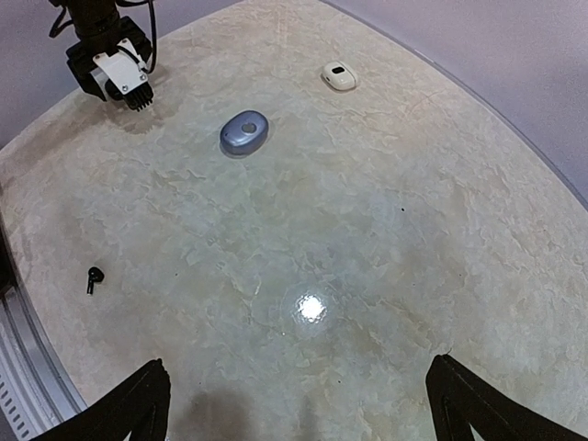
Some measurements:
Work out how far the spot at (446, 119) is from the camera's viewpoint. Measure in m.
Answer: It's about 0.425 m away.
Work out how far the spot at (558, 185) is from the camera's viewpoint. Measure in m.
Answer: It's about 0.398 m away.
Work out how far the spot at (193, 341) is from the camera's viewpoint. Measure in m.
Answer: It's about 0.281 m away.
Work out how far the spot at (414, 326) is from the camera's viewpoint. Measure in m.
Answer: It's about 0.299 m away.
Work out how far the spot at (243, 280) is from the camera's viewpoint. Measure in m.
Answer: It's about 0.310 m away.
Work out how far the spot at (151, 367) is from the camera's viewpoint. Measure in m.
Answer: It's about 0.085 m away.
